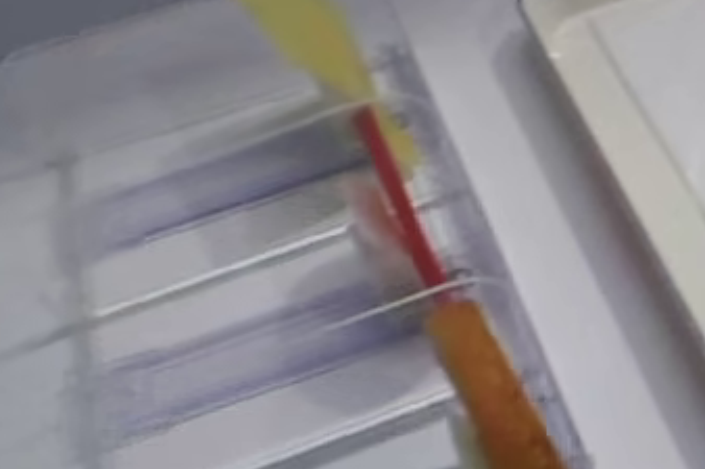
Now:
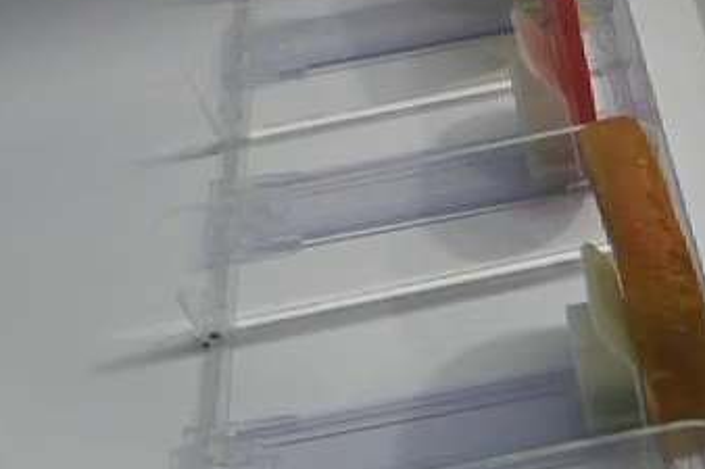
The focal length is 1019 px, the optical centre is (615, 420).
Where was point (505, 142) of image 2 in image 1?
[360, 290]
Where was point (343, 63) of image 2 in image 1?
[182, 224]
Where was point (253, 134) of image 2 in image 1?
[100, 313]
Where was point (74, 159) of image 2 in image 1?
out of view
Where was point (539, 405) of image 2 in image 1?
out of view
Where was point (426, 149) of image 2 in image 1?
[281, 305]
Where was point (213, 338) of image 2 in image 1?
out of view
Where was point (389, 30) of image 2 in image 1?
[223, 183]
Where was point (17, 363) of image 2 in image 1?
out of view
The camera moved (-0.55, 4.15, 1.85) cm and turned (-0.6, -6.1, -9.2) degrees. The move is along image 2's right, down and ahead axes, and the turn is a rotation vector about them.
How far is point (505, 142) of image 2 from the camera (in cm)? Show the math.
Match in image 1: (360, 290)
Lens distortion: small
Corrected for the turn = (360, 290) rotated by (0.6, 6.1, 9.2) degrees = (496, 252)
Disparity in y = 252 - 142 = 110 px
Pixels from centre = 252 - 420 = -168 px
Depth = (focal length · move down - pixels from centre · move ahead) / disparity = (1019 · 4.15 - (-168) · 1.85) / 110 = (4228.85 - (-310.8)) / 110 = 4539.65 / 110 = 41.3 cm
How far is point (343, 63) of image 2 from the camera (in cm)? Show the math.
Match in image 1: (182, 224)
Lens distortion: small
Corrected for the turn = (182, 224) rotated by (0.6, 6.1, 9.2) degrees = (340, 164)
Disparity in y = 164 - 63 = 101 px
Pixels from centre = 164 - 420 = -256 px
Depth = (focal length · move down - pixels from centre · move ahead) / disparity = (1019 · 4.15 - (-256) · 1.85) / 101 = (4228.85 - (-473.6)) / 101 = 4702.45 / 101 = 46.6 cm
